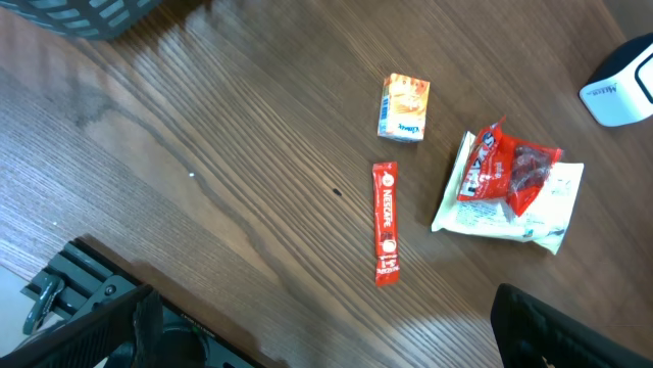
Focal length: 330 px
Relative to my fingers, the red stick pack near (x=384, y=170) is on my right.
The fingertips will meet the grey plastic basket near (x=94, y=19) after a gripper-frame move of 19 cm left, 8 cm up and 23 cm forward.
Measured at the fingertips, my distance to the packet near (x=511, y=163) is 38 cm.
